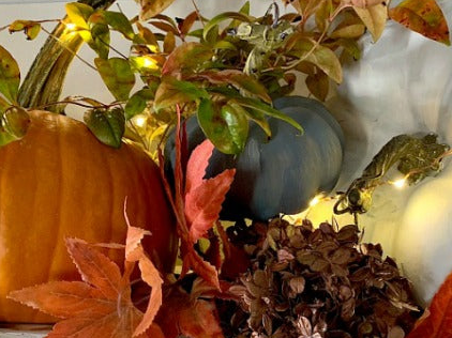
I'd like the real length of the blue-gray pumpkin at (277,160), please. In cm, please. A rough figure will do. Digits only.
11
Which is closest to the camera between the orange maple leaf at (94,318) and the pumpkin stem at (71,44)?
orange maple leaf
